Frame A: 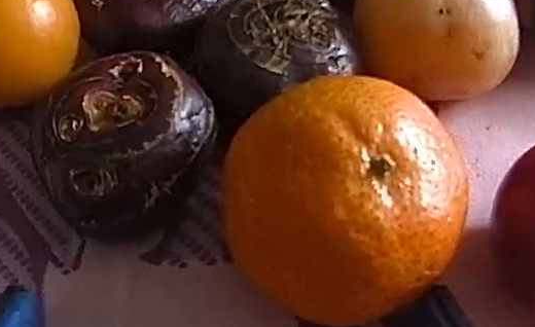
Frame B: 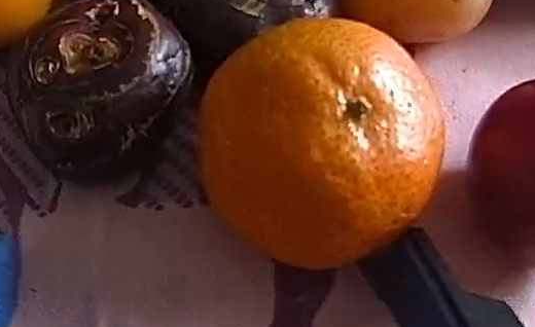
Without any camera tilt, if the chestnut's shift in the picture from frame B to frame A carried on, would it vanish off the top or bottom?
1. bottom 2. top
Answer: 1
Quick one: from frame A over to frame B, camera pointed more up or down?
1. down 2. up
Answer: 1
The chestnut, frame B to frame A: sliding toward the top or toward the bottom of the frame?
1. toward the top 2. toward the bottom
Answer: 2
